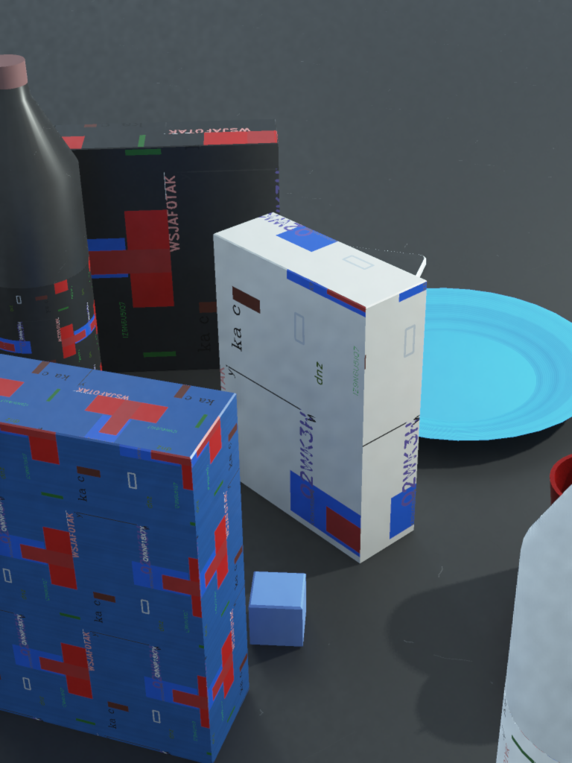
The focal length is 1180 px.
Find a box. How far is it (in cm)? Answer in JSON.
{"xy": [322, 378], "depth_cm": 79.1}
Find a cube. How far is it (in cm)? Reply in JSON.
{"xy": [277, 609], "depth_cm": 75.2}
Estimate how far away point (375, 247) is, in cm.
128.6
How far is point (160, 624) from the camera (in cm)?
64.0
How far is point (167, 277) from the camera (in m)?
1.020
